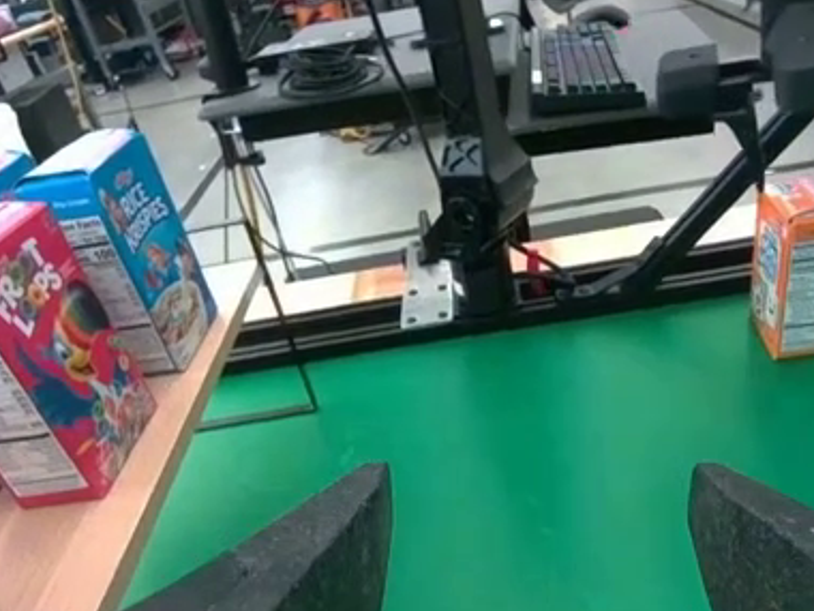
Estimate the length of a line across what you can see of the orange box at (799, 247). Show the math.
Actual span ≈ 13.4 cm
Endpoints: (790, 356), (805, 181)
Apparent span = sqrt((805 - 790)^2 + (356 - 181)^2) = 176 px
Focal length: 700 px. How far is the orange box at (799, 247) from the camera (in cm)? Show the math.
Depth = focal length * actual span / apparent span = 700 * 13.4 / 176 = 53.3 cm
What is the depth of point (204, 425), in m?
0.60
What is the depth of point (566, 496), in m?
0.48
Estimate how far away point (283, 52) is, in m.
1.05
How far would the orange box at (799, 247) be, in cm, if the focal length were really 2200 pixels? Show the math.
Depth = focal length * actual span / apparent span = 2200 * 13.4 / 176 = 167.5 cm
